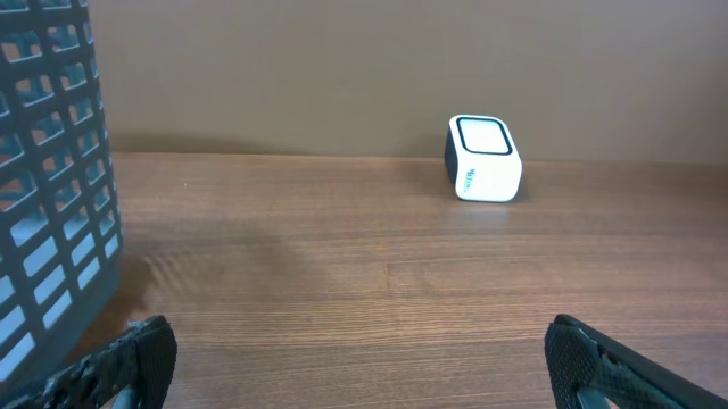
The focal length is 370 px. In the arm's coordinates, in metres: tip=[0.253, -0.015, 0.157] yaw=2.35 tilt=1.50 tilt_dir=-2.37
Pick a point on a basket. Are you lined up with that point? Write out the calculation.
Basket: at (51, 193)
Where the gripper would land if it went straight down: below the picture
Gap right in the picture ≈ -0.196 m
Gap up in the picture ≈ 0.137 m
Picture right, in the arm's axes = (cos(yaw), sin(yaw)) = (cos(2.35), sin(2.35)) = (-0.703, 0.711)
Picture up, in the arm's axes = (-sin(yaw), cos(yaw)) = (-0.711, -0.703)
Move = gap right × picture right + gap up × picture up = -0.196 × (-0.703, 0.711) + 0.137 × (-0.711, -0.703) = (0.040, -0.236) m
New position = tip + move = (0.253, -0.015) + (0.040, -0.236) = (0.293, -0.251) m
Distance to move = √(0.040² + (-0.236)²) = 0.239 m
Lined up (within 0.02 m)? 0.239 ≥ 0.02, so no
